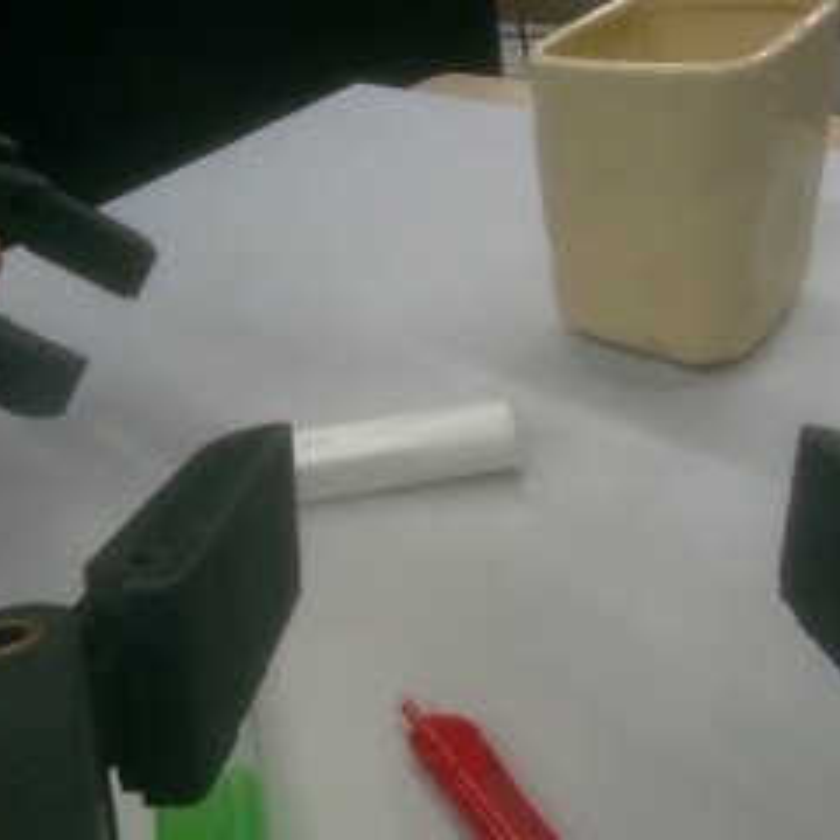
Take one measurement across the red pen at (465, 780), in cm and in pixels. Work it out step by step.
Real span: about 1.4 cm
Edges: (448, 794), (498, 756)
Span in the image = sqrt((498 - 448)^2 + (794 - 756)^2) = 63 px
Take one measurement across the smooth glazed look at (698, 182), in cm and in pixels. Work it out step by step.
Real span: about 9.6 cm
Edges: (544, 182), (817, 182)
Span in the image = 817 - 544 = 273 px
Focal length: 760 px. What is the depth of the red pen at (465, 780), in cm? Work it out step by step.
Depth = focal length * real span / span in the image = 760 * 1.4 / 63 = 16.9 cm
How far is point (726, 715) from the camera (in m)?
0.19
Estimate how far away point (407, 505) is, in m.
0.26
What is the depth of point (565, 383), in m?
0.29
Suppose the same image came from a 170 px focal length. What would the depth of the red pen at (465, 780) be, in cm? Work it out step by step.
Depth = focal length * real span / span in the image = 170 * 1.4 / 63 = 3.8 cm
